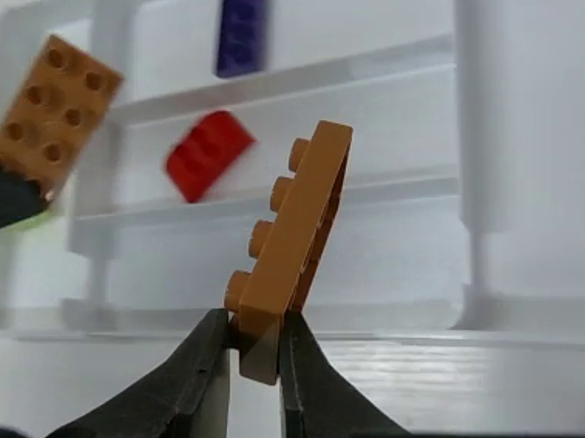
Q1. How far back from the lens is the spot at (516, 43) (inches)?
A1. 13.7 inches

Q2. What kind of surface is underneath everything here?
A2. There is a white tray with raised dividers on a pale surface.

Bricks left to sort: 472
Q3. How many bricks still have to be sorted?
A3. 472 bricks

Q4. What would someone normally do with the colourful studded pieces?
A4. They are normally snapped together to build toy models.

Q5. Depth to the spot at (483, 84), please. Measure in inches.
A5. 13.8 inches

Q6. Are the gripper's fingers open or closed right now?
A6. They are closed around an orange brick.

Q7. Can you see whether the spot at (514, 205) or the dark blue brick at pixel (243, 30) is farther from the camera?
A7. the dark blue brick at pixel (243, 30)

